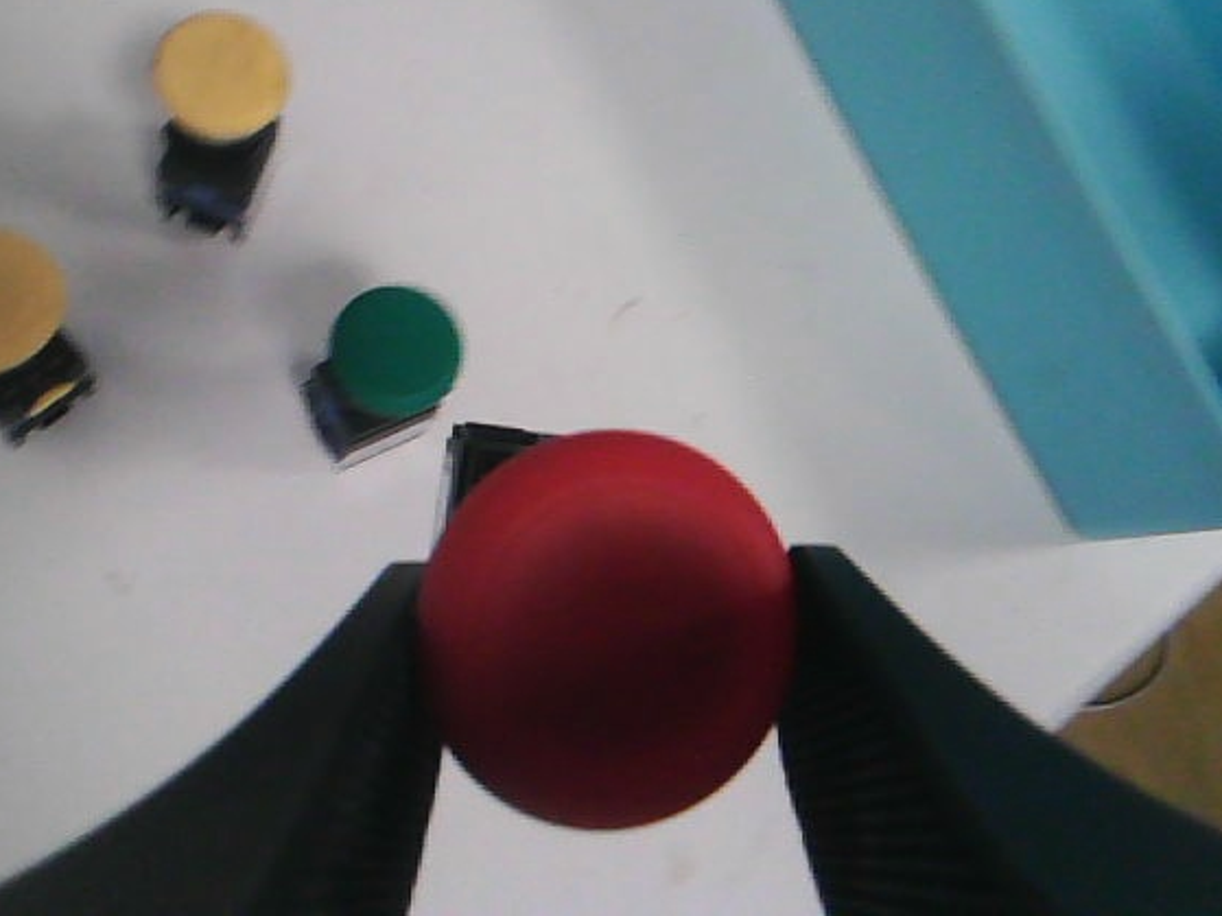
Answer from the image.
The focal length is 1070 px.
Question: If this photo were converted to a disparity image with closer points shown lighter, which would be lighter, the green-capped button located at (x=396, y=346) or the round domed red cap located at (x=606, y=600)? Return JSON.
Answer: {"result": "the round domed red cap"}

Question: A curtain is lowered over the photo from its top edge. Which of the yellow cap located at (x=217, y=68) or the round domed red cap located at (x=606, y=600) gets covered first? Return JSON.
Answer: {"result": "the yellow cap"}

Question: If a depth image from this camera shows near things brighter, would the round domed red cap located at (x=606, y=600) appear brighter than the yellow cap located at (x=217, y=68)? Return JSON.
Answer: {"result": "yes"}

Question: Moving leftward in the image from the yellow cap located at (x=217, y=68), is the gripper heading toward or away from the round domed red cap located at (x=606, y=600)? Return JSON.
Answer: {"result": "away from"}

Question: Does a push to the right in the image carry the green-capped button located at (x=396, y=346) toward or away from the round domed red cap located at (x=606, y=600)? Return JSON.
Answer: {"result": "toward"}

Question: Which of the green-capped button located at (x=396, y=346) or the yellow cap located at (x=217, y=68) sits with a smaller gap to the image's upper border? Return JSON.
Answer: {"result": "the yellow cap"}

